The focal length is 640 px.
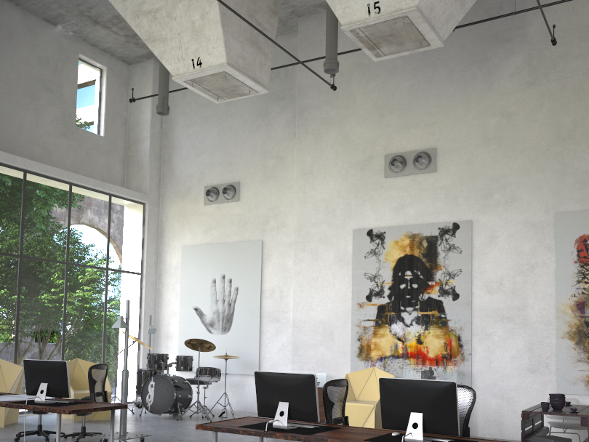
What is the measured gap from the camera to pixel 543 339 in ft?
34.9

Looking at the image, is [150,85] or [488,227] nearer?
[488,227]

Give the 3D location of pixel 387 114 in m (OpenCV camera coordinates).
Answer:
(1.82, -2.07, 12.91)

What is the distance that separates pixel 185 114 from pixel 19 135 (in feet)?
13.4

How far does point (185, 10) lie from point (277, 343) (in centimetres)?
695

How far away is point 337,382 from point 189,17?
6.40 metres

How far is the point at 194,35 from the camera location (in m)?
10.4

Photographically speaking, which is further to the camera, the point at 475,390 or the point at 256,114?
the point at 256,114

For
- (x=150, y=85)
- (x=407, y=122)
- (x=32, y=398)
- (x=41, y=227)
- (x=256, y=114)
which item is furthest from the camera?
(x=41, y=227)

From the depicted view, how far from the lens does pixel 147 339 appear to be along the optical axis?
50.3 ft

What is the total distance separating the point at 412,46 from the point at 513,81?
9.80 feet

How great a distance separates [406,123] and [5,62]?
8.36m

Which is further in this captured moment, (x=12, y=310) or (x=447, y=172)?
(x=12, y=310)

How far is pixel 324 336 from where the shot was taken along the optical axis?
12.7m

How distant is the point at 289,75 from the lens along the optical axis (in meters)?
14.8

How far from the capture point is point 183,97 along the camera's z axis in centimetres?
1639

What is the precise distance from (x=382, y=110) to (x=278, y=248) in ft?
12.1

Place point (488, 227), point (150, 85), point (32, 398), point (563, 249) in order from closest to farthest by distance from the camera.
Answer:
point (32, 398) < point (563, 249) < point (488, 227) < point (150, 85)

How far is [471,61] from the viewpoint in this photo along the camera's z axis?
40.1ft

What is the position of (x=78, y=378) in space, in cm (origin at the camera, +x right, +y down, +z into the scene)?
(-429, 310, 1232)

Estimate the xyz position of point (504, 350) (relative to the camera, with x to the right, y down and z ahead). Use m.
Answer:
(3.63, 2.23, 10.93)

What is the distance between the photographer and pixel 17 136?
13.7 metres

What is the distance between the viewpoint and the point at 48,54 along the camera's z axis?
1468 cm
